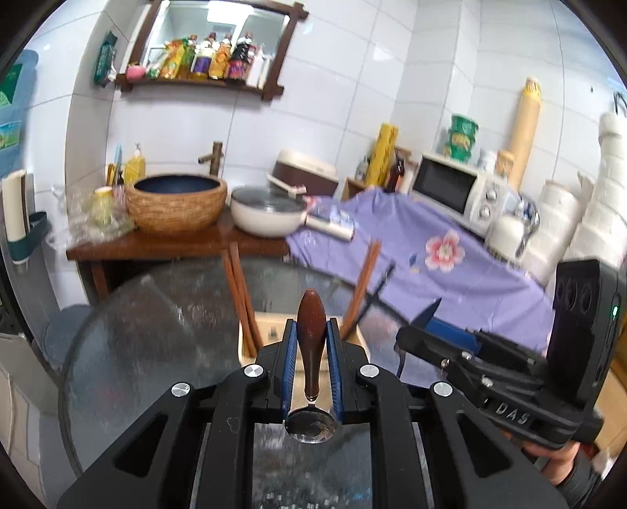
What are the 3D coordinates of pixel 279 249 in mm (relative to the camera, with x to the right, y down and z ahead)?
(-113, -48, 814)

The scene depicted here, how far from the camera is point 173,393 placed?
6.0 cm

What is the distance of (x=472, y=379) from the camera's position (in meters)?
0.094

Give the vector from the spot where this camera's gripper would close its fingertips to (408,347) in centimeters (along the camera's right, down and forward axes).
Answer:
(6.2, 2.0, 1.0)

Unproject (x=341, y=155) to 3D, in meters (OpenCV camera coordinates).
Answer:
(0.160, -0.603, 1.238)

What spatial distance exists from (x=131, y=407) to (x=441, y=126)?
4.841 feet

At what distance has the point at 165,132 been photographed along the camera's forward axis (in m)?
0.786

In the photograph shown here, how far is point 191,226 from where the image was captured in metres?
0.698

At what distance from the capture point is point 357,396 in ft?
0.230

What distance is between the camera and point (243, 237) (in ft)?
2.620

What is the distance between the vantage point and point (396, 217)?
1001 millimetres

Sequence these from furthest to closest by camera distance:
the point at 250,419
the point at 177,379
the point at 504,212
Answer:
the point at 504,212 → the point at 177,379 → the point at 250,419

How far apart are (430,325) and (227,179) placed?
110.2cm

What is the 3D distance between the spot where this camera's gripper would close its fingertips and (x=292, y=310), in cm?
42.0

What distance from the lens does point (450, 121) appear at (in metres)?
0.950

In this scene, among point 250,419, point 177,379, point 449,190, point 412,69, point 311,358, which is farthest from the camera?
point 412,69

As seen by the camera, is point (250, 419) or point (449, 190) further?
point (449, 190)

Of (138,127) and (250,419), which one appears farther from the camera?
(138,127)

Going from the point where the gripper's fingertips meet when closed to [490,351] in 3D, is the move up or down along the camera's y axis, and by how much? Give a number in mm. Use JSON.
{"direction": "down", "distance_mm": 34}

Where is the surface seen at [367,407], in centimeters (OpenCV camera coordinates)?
(1.7, 4.6, 6.6)

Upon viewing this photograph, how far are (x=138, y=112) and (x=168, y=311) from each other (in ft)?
2.991

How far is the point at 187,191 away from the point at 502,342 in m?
1.054

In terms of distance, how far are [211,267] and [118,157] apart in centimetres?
74.2

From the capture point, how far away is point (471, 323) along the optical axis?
1.990 ft

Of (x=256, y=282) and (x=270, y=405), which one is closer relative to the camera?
(x=270, y=405)

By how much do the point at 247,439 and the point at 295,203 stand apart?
2.750ft

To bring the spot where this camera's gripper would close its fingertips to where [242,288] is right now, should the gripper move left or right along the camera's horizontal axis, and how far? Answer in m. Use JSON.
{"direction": "left", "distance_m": 0.074}
